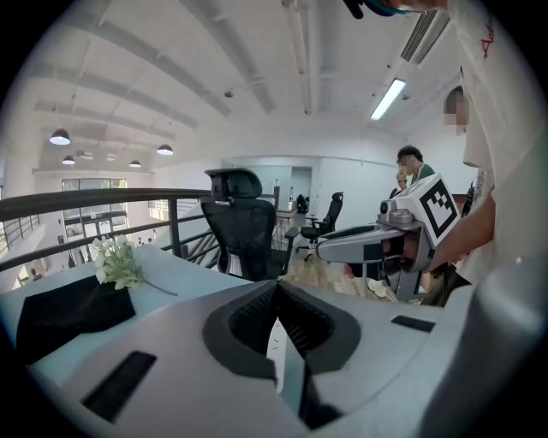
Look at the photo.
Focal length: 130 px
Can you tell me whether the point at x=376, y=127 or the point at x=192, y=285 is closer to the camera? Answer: The point at x=192, y=285, it seems.
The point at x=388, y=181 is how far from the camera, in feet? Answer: Estimated at 9.1 ft.
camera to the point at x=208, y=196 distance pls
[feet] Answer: It's 2.3 ft away.
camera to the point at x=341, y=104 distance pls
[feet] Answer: 8.0 ft.
